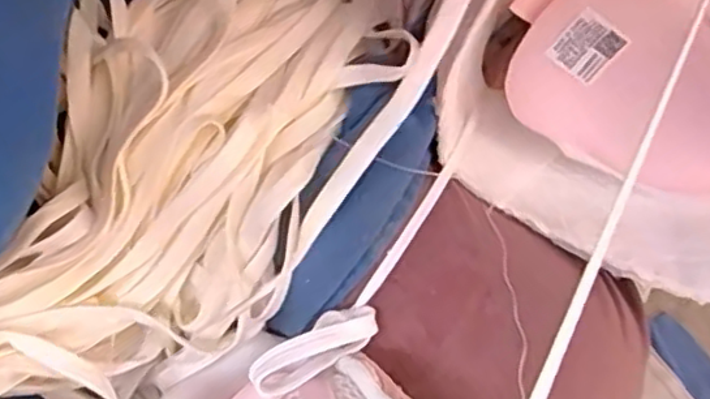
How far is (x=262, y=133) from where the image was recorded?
0.290 meters

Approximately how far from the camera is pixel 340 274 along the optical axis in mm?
294

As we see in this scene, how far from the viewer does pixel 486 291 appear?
0.290 meters

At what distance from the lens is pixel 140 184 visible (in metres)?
0.291

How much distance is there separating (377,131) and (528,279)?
0.091 metres

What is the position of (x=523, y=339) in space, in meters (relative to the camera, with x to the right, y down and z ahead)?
(0.062, 0.052, 0.288)

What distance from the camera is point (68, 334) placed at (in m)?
0.284

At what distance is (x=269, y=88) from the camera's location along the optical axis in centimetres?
29.4

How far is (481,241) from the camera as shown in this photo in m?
0.305

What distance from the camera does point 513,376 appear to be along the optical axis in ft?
0.927

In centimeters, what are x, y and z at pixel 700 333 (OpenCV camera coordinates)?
(30.3, 11.7, 68.3)

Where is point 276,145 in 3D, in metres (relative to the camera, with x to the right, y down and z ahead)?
(-0.030, -0.021, 0.292)

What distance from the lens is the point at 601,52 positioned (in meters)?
0.316
